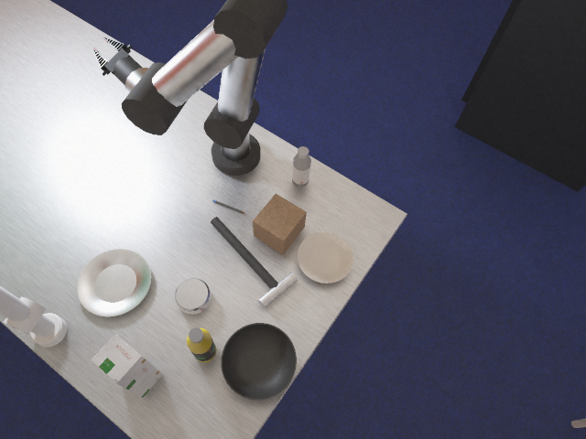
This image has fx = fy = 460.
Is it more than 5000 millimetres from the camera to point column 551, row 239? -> nope
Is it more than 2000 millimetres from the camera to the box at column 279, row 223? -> nope
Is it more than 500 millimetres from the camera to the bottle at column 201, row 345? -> yep
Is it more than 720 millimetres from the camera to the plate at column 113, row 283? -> yep
